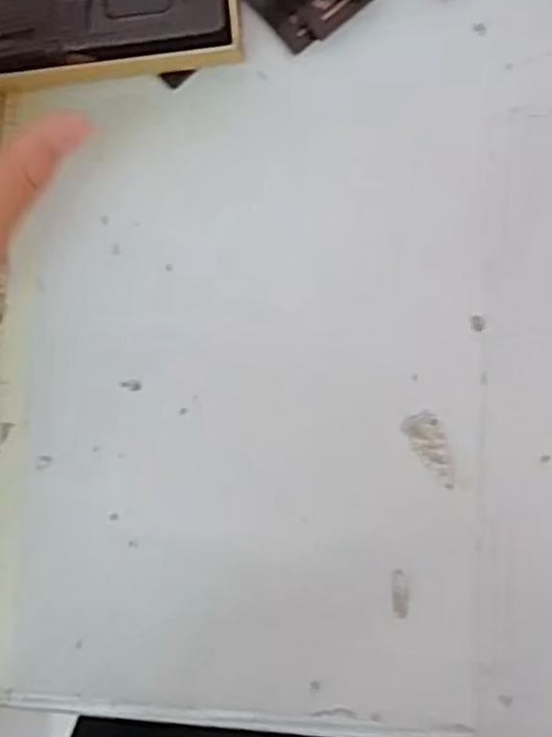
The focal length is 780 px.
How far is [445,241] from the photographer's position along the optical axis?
0.29m

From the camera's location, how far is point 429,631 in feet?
0.97

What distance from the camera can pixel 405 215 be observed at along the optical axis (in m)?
0.29

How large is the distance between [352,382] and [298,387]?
0.067 ft

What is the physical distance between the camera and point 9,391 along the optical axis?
0.980 ft

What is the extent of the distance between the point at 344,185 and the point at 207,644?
179 millimetres

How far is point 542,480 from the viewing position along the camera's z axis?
0.30 m

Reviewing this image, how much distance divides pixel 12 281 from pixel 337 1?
16.5 centimetres

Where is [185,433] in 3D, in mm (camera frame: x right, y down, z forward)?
(-35, 24, 297)

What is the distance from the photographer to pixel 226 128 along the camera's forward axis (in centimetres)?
29.1

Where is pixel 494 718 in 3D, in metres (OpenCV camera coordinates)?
(0.077, 0.123, 0.297)

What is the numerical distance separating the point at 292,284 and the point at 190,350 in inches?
1.83

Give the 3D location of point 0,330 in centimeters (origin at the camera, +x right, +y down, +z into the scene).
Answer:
(-10.8, -1.5, 29.8)

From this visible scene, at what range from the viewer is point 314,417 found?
29.7 cm

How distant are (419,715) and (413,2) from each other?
0.862 feet

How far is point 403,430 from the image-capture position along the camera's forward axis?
11.65 inches

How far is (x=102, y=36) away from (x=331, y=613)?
8.85 inches

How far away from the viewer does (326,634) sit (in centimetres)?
29.9
